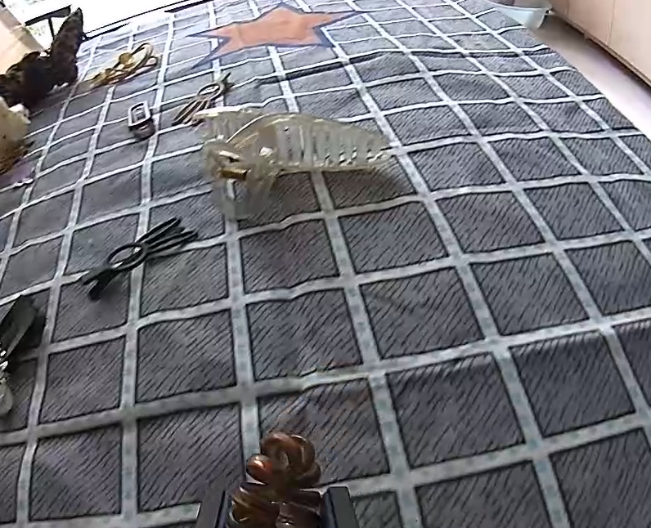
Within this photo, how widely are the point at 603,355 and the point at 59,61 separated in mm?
443

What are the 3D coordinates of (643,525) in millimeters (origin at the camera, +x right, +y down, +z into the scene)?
(97, 69, 113)

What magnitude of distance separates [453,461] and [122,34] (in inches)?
21.18

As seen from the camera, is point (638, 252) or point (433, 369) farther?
point (638, 252)

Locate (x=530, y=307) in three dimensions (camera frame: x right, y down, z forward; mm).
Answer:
(74, 13, 171)

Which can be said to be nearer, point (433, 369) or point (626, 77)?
point (433, 369)

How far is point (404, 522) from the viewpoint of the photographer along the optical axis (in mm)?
124

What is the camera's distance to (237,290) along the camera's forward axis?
19.0 centimetres

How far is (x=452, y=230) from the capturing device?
0.200 m

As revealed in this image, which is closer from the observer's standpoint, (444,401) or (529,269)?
(444,401)

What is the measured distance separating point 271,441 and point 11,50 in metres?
1.879

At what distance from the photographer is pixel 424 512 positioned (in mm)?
126

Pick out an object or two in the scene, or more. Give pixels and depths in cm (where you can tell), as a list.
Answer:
- brown spiral hair tie (282, 455)
- thin black clip (139, 255): 21.3 cm

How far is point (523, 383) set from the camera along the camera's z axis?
150 millimetres

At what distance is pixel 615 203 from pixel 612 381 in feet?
0.323

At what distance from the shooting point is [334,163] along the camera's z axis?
23.1cm

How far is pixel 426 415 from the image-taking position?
0.147 meters

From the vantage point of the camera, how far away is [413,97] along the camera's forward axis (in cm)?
28.0
